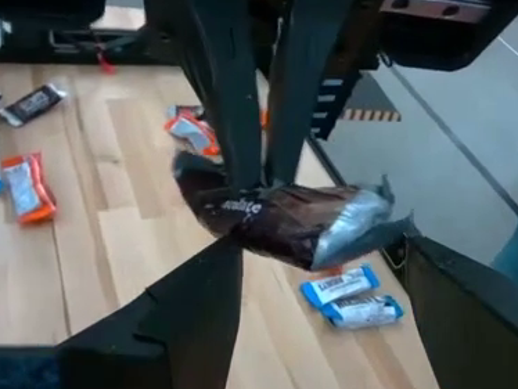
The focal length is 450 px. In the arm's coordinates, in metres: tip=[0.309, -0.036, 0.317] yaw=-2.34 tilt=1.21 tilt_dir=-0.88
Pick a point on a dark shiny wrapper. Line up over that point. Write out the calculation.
Dark shiny wrapper: at (313, 227)
Spot straight below the gripper: (326, 254)
Error right in the image ≈ -0.009 m
Error up in the image ≈ -0.007 m (as if seen from straight overhead; perspective puts the point's pixel above the landing spot)
Image right, in the arm's axes = (cos(yaw), sin(yaw)) = (cos(-2.34), sin(-2.34)) = (-0.696, -0.718)
Image up, in the arm's axes = (-sin(yaw), cos(yaw)) = (0.718, -0.696)
Move = error right × image right + error up × image up = -0.009 × (-0.696, -0.718) + (-0.007) × (0.718, -0.696) = (0.001, 0.011) m
New position = tip + move = (0.309, -0.036) + (0.001, 0.011) = (0.310, -0.025) m
Distance to move = √(0.001² + 0.011²) = 0.011 m
Already lined up (within 0.02 m)? 0.011 < 0.02, so yes
